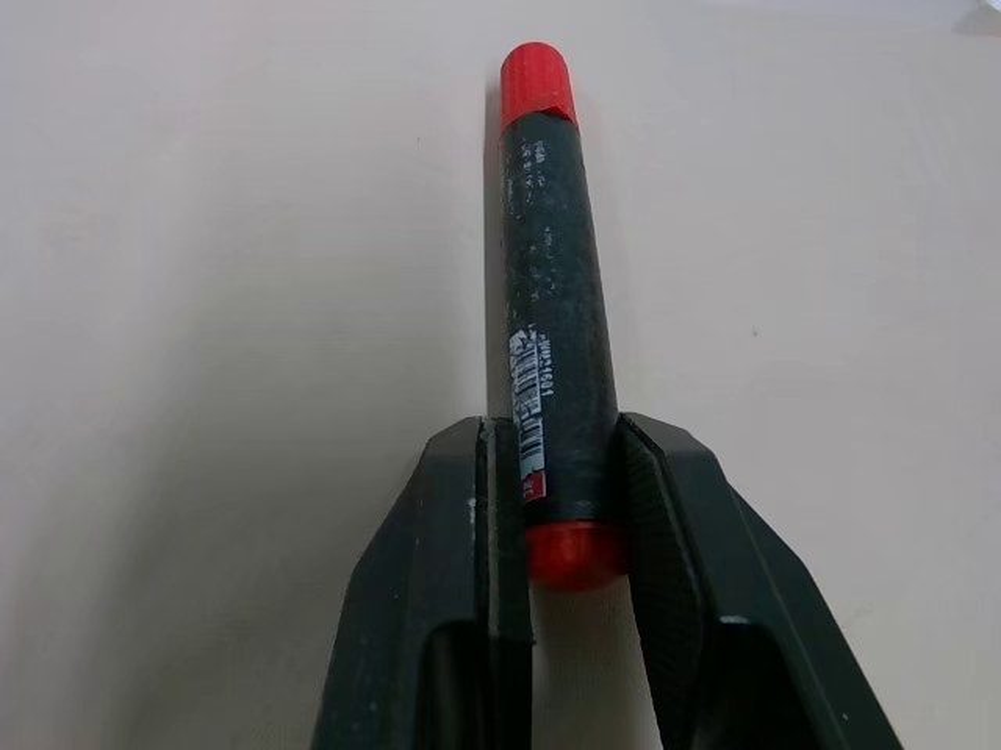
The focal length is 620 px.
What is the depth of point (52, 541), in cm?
8.6
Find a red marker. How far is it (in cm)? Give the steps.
Position in the image: (556, 313)
Endpoints: (504, 322), (603, 311)
Apparent size = sqrt((603 - 504)^2 + (322 - 311)^2) = 100 px
True size: about 1.6 cm
Depth = focal length * true size / apparent size = 620 * 1.6 / 100 = 9.9 cm
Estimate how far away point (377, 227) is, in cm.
12.2
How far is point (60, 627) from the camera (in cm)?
8.0
